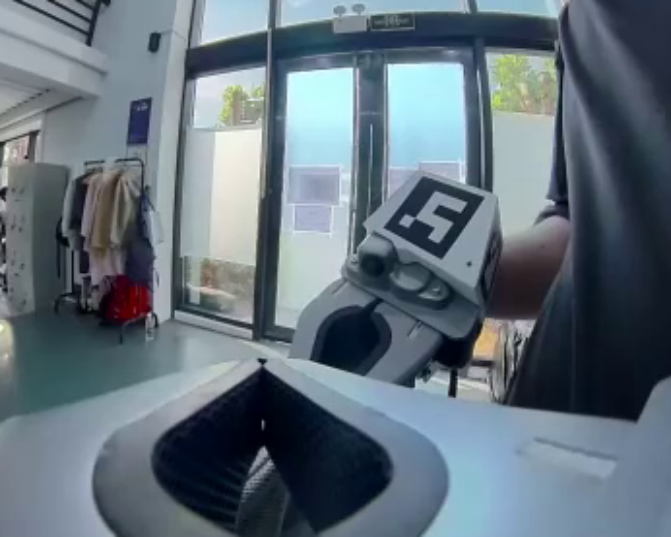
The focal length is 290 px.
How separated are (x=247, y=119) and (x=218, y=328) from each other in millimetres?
1791

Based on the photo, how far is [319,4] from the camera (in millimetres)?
1778

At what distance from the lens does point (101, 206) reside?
1642 millimetres

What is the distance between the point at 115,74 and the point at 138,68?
1.118 feet

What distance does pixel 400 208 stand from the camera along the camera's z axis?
219mm

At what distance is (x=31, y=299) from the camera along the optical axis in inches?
79.16

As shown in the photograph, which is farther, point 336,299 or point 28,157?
point 28,157

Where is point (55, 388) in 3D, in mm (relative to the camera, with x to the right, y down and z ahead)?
(-1506, 768, 1156)

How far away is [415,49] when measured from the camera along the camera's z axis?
1.784m

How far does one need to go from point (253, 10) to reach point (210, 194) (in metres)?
1.697

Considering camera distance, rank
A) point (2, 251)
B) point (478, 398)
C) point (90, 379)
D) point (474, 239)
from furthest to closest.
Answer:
point (2, 251) → point (478, 398) → point (90, 379) → point (474, 239)

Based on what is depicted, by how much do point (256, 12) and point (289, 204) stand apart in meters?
1.724

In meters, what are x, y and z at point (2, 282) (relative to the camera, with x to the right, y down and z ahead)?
(-4.628, 0.427, 2.552)

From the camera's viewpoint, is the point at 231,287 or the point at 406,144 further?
the point at 231,287

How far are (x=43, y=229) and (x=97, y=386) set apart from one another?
1.999 m

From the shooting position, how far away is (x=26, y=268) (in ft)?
6.509

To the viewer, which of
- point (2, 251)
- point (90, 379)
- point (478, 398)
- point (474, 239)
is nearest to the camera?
point (474, 239)

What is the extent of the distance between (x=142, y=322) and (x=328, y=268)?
5.405 ft

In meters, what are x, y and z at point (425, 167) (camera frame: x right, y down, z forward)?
(0.635, -0.668, 1.955)

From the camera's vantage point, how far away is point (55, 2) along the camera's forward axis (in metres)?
1.212

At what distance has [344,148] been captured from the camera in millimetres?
2009

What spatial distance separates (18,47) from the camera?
40.23 inches
